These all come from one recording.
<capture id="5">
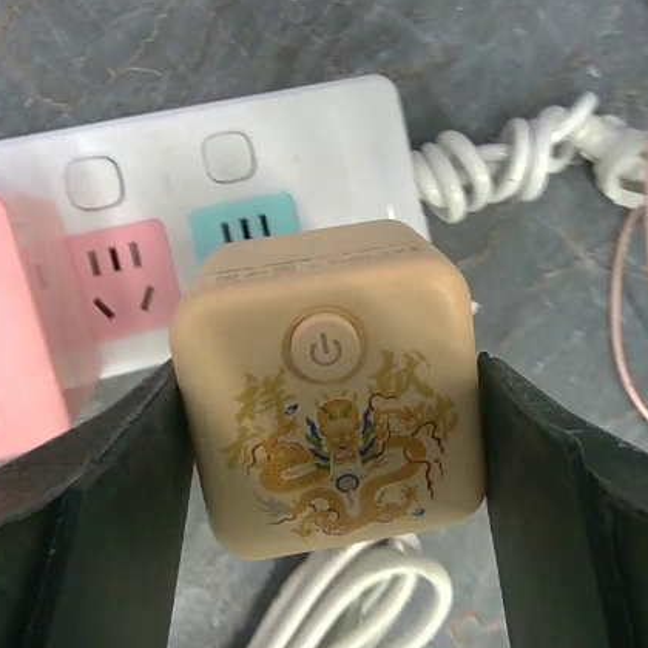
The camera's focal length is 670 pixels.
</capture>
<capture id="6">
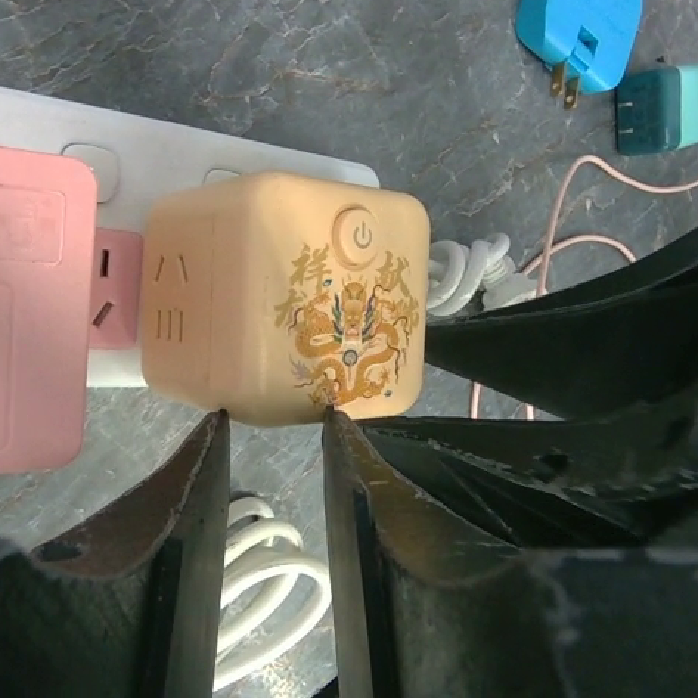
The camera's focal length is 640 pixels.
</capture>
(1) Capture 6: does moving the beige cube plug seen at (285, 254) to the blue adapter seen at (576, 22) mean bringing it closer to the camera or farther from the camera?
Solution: farther
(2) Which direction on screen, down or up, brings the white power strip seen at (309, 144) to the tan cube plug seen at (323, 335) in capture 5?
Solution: down
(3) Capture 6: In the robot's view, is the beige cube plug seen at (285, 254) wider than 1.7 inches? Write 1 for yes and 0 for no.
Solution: 1
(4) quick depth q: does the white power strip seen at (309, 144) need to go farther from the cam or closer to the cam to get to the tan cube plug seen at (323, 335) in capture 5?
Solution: closer
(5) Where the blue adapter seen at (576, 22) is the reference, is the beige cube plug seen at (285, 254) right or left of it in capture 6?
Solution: left
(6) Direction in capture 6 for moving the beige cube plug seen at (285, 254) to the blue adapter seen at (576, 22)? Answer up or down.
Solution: up
